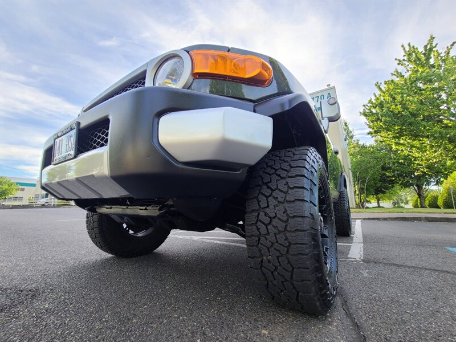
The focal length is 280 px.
est. distance the black front bumper at x=145, y=150 to the headlight lens at x=169, y=72 ... 0.51m
measured depth of the headlight lens at x=169, y=72 ... 1.44m
true distance the off-road tire at x=292, y=230 to point x=159, y=106 ... 0.79m
camera range to the black front bumper ... 1.14m
measured depth of the off-road tire at x=292, y=230 ... 1.25m
point x=214, y=168 ↔ point x=257, y=146 distance ... 0.21m
